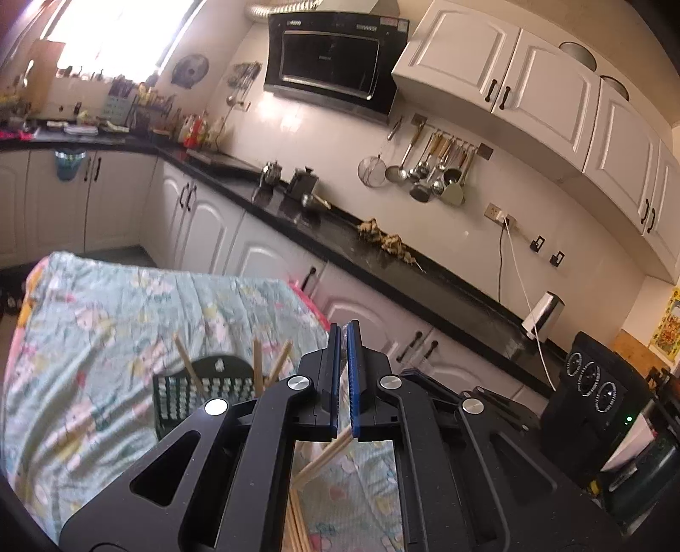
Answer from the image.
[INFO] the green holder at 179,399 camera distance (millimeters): 267
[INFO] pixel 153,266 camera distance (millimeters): 1270
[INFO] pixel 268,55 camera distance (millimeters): 1193
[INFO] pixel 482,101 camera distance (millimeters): 748
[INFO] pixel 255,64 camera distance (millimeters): 1422
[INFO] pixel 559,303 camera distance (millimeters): 815
